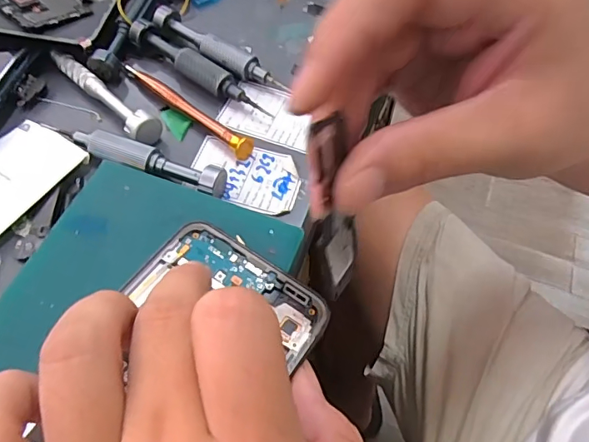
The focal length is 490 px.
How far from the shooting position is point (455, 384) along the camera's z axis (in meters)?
0.448

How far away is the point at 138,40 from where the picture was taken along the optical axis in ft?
0.991

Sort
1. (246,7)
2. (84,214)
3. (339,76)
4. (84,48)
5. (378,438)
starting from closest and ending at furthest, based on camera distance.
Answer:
(339,76)
(84,214)
(84,48)
(246,7)
(378,438)

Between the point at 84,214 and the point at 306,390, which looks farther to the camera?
the point at 84,214

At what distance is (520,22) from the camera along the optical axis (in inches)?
6.04

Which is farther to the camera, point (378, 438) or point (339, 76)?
point (378, 438)

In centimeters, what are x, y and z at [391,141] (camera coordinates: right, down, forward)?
(3.1, -2.5, 15.7)

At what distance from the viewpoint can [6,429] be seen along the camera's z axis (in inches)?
4.76

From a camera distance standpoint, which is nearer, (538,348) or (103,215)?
(103,215)

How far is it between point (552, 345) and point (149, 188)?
15.77 inches

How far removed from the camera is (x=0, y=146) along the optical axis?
26.1 cm

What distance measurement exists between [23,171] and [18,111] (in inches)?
1.91

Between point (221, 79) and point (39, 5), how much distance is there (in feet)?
0.394

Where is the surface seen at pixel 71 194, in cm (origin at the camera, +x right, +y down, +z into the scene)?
(-11.5, -1.4, 25.1)

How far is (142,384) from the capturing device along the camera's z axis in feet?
0.421

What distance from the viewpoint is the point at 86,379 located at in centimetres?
12.0

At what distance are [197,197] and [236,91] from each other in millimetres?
80

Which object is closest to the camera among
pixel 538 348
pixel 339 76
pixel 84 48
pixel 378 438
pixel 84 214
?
pixel 339 76

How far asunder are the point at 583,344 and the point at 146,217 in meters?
0.429

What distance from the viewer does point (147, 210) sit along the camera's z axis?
23.0cm

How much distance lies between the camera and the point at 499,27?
15.5cm

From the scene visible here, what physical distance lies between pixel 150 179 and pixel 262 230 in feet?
0.201

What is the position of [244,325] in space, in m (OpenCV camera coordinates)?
(-0.013, 0.027, 0.126)
